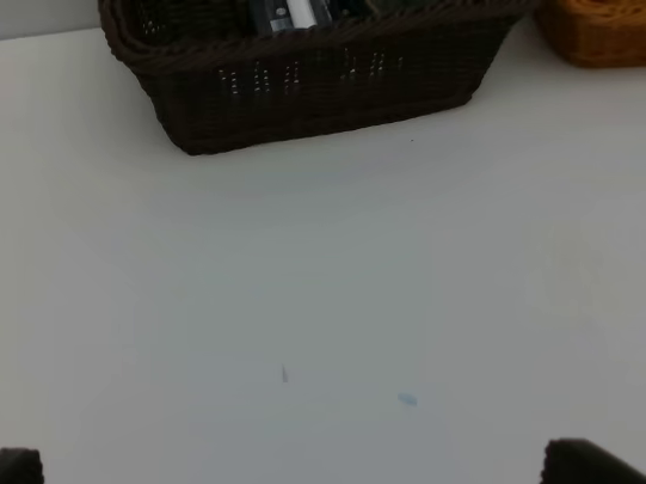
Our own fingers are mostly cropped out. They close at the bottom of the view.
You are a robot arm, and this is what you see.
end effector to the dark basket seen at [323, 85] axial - 42 cm.
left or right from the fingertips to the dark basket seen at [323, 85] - Right.
